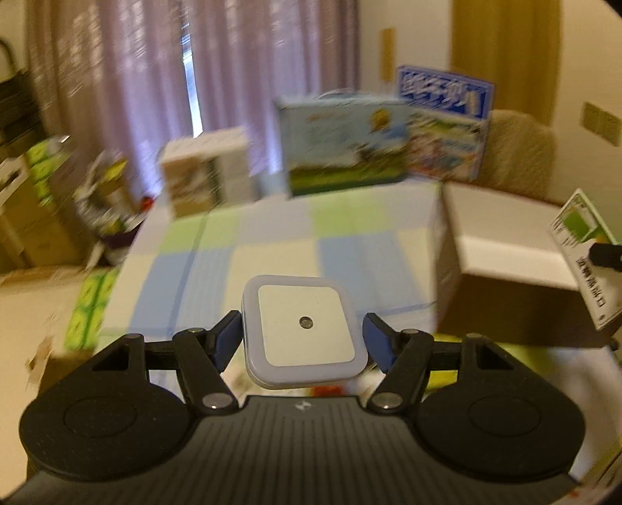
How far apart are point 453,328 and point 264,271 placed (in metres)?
0.29

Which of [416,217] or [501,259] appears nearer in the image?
[501,259]

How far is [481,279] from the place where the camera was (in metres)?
0.27

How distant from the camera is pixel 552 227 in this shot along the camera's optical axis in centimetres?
41.7

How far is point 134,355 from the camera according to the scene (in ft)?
0.24

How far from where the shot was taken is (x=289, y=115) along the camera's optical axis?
0.50 metres

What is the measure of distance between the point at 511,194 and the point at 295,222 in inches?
16.34

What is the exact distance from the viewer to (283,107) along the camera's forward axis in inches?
19.49

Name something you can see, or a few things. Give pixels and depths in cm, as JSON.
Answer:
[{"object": "night light", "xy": [305, 330], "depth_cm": 13.9}]

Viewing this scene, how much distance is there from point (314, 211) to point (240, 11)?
1.20 meters

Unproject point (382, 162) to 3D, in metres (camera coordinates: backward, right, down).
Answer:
(-0.620, 0.178, -0.194)

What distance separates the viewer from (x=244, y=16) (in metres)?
1.05

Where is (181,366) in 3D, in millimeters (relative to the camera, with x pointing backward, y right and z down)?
(-74, -35, 34)

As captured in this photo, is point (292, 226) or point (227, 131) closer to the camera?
point (292, 226)

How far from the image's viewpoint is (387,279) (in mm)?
431

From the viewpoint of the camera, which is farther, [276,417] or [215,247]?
[215,247]

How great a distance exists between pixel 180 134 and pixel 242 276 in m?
1.25

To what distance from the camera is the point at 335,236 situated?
51.4 centimetres
